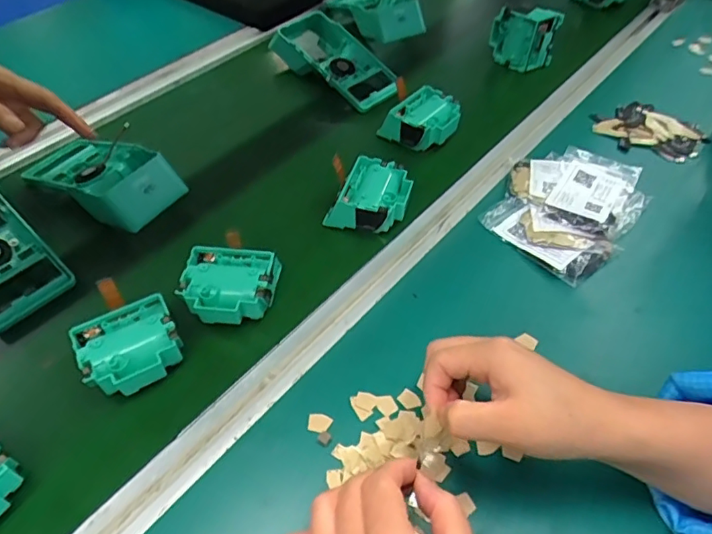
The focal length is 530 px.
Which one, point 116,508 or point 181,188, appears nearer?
point 116,508

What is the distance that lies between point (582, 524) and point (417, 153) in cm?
41.2

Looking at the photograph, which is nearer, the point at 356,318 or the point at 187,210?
the point at 356,318

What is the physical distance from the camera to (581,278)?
503 mm

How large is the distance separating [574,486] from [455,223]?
266 mm

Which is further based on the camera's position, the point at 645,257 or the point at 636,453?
the point at 645,257

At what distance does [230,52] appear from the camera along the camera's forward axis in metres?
0.737

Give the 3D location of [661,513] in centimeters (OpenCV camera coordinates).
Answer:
(21.0, 17.0, 36.5)

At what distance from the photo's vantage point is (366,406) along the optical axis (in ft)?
1.372

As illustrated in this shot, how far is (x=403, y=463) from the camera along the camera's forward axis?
0.316 meters

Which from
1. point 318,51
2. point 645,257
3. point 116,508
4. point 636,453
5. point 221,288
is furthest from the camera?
point 318,51

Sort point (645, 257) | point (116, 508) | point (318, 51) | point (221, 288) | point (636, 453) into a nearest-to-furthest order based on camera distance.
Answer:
1. point (636, 453)
2. point (116, 508)
3. point (221, 288)
4. point (645, 257)
5. point (318, 51)

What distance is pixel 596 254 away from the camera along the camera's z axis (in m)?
0.516

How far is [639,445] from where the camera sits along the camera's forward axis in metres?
0.322

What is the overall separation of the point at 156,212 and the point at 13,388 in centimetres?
19.6

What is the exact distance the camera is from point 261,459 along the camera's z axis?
0.390 meters

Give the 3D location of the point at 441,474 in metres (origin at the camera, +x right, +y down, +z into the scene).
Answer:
(0.062, 0.150, 0.384)

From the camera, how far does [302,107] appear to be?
0.708m

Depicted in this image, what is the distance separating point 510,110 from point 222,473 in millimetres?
708

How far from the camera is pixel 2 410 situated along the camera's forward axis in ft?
1.403

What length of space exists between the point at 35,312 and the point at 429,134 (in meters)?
0.431

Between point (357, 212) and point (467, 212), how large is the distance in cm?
12.2

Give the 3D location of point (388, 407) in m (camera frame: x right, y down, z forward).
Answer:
(0.026, 0.111, 0.419)
